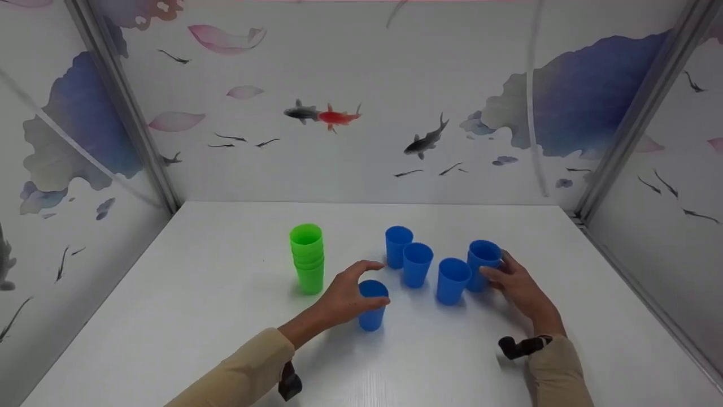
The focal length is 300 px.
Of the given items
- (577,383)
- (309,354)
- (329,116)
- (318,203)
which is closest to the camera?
(577,383)

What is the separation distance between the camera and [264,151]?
0.810 metres

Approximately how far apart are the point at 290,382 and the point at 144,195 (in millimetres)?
666

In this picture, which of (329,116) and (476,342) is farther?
(329,116)

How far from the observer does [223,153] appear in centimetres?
81.6

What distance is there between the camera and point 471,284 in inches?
25.08

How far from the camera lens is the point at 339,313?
451 millimetres

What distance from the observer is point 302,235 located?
1.833ft

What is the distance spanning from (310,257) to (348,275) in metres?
0.105

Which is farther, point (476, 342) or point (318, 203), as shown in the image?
point (318, 203)

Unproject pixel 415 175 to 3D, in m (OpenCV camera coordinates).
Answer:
(0.165, -0.078, 0.839)

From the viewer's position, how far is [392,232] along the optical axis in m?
0.656

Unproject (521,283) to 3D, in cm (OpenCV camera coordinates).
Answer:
(30.3, 14.7, 54.8)

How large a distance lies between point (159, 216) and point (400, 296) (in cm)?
69.8

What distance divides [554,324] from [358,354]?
332mm

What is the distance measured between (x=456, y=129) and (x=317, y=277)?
498mm

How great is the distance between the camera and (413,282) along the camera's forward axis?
635mm

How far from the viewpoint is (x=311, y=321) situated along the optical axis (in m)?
0.432

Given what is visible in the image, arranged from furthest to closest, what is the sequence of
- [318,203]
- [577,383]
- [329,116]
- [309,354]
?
[318,203] → [329,116] → [309,354] → [577,383]

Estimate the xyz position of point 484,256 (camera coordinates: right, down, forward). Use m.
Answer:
(0.249, 0.104, 0.584)

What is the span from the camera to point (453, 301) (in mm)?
604

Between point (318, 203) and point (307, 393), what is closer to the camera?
point (307, 393)

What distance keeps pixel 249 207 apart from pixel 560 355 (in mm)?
786
